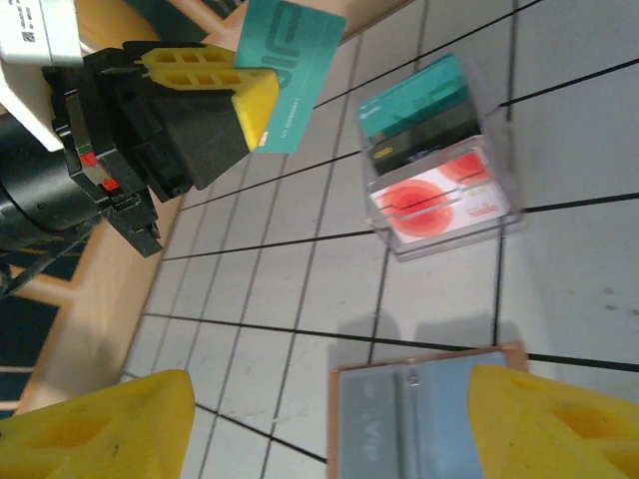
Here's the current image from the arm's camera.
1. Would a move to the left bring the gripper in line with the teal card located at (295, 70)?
yes
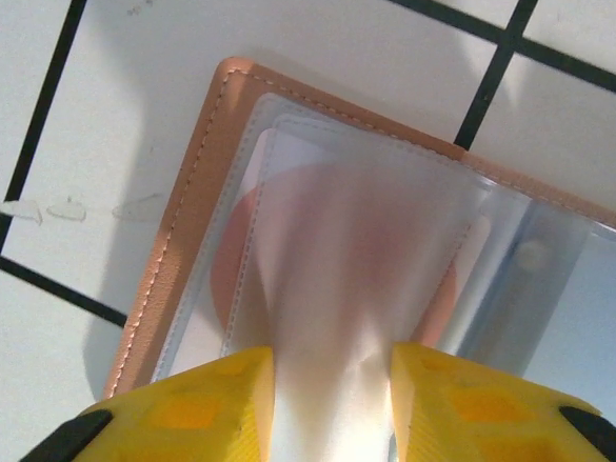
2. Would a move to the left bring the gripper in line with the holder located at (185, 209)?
yes
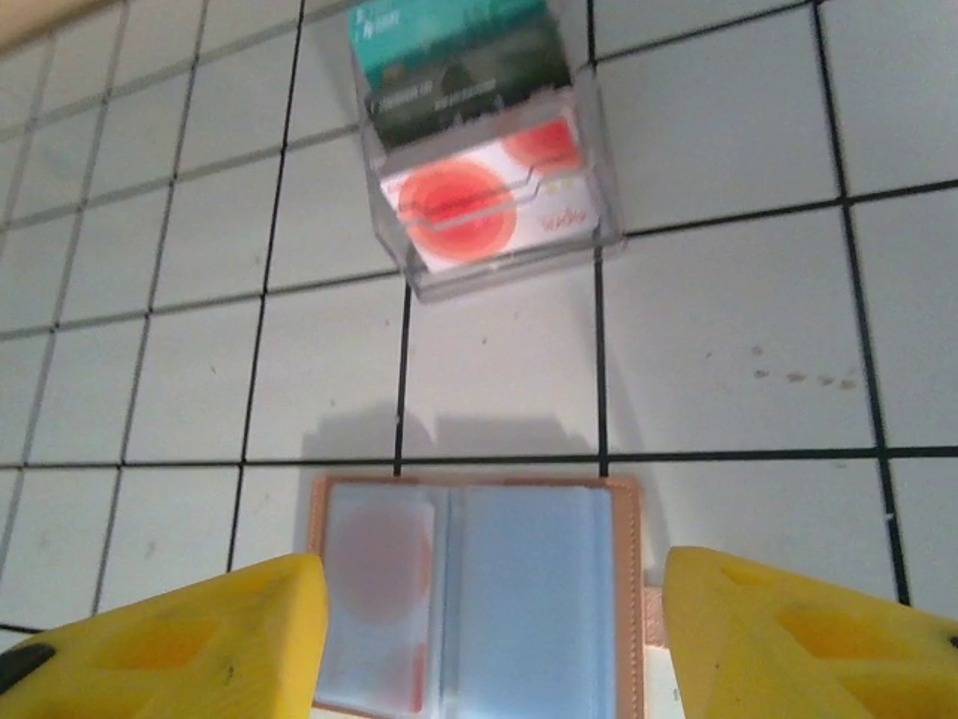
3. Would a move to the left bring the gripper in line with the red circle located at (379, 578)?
yes
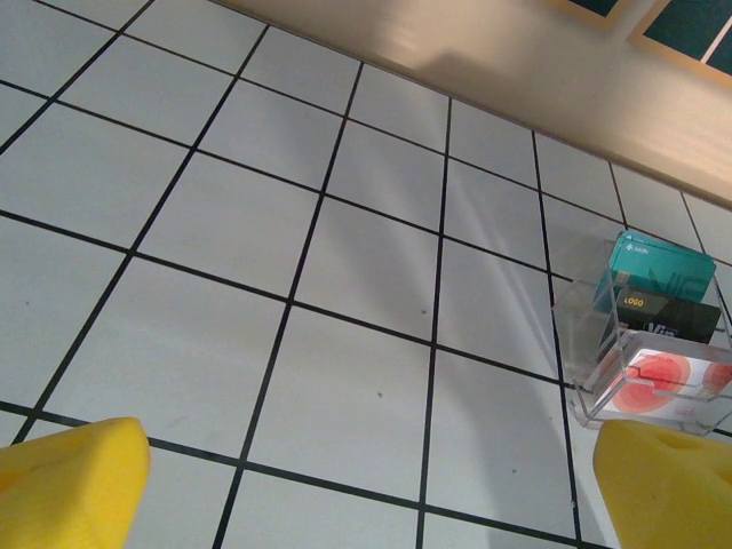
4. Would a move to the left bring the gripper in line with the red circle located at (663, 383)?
no
